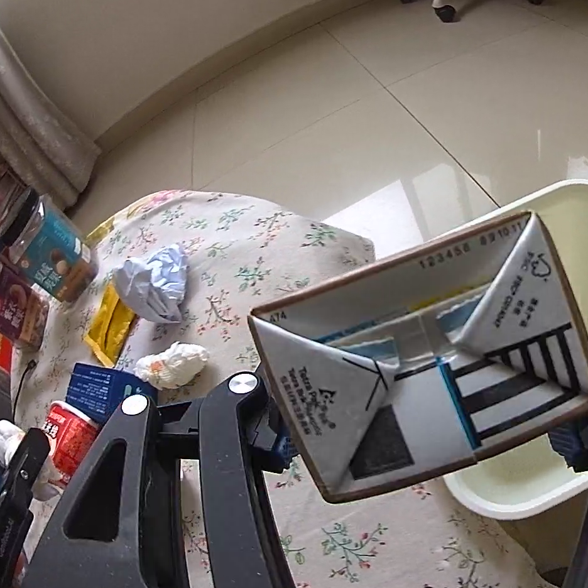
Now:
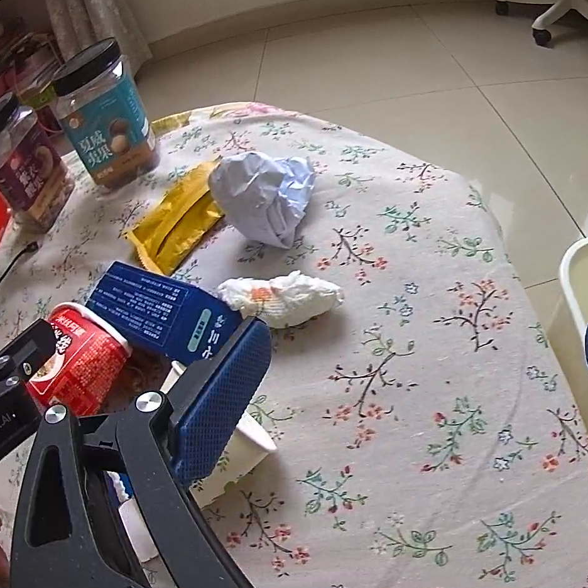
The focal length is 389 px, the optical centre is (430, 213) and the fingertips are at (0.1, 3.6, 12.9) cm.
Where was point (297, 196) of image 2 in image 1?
[176, 278]
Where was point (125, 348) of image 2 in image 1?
[91, 424]
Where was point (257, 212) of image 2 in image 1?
[142, 304]
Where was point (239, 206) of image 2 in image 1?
[132, 302]
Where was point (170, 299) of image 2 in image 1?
[106, 383]
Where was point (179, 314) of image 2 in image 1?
[112, 393]
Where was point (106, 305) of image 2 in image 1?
[75, 397]
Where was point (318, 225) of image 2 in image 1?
[197, 297]
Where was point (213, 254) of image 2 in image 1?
[138, 338]
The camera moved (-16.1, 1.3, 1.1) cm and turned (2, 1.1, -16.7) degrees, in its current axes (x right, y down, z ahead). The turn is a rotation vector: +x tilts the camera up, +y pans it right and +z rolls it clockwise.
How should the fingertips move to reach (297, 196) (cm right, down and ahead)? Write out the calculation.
In image 1: (176, 278)
Lens distortion: too large to triangulate
Depth by eye ~ 31.3 cm
Right of the camera ~ -11.2 cm
Down from the camera ~ -1.5 cm
From the fingertips = (right, down, depth) - fingertips = (-11.2, -1.5, 31.3) - (0.1, 3.6, 12.9) = (-11.3, -5.1, 18.4) cm
Between the fingers? no
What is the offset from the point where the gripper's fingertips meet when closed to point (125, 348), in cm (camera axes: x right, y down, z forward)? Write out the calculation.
In image 1: (91, 424)
Lens distortion: too large to triangulate
Depth by eye ~ 19.3 cm
Right of the camera ~ -21.0 cm
Down from the camera ~ 9.3 cm
From the fingertips = (right, down, depth) - fingertips = (-21.0, 9.3, 19.3) - (0.1, 3.6, 12.9) = (-21.1, 5.7, 6.4) cm
Between the fingers? no
